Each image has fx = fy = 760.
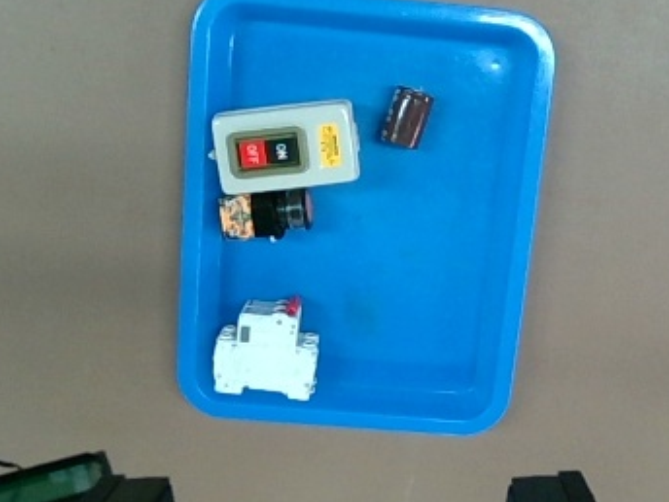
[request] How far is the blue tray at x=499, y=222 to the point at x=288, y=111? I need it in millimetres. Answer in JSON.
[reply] {"answer_mm": 186}
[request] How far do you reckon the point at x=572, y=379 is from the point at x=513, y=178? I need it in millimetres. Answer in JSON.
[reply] {"answer_mm": 185}
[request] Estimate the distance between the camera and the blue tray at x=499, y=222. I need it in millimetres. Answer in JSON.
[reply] {"answer_mm": 585}
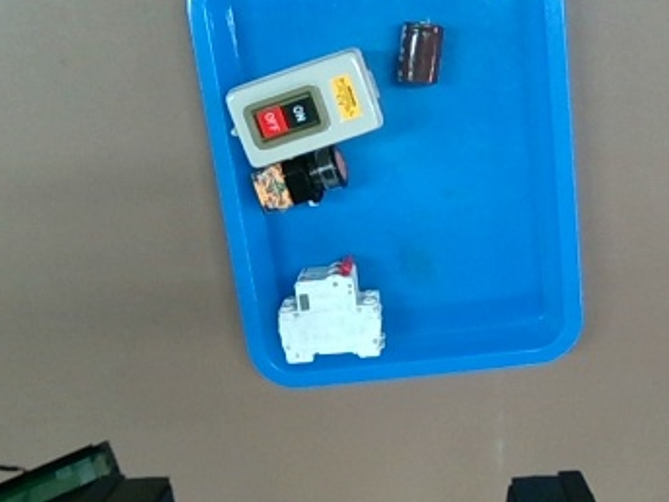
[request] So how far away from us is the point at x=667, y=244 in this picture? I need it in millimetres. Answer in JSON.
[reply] {"answer_mm": 579}
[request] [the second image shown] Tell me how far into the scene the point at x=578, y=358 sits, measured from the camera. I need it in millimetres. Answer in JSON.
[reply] {"answer_mm": 613}
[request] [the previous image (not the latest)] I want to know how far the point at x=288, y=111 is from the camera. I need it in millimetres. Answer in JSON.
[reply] {"answer_mm": 528}
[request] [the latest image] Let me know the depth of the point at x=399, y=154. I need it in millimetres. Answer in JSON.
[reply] {"answer_mm": 577}
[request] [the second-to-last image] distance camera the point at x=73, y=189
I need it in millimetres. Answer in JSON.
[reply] {"answer_mm": 600}
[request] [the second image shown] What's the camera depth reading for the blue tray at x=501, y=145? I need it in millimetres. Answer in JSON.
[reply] {"answer_mm": 567}
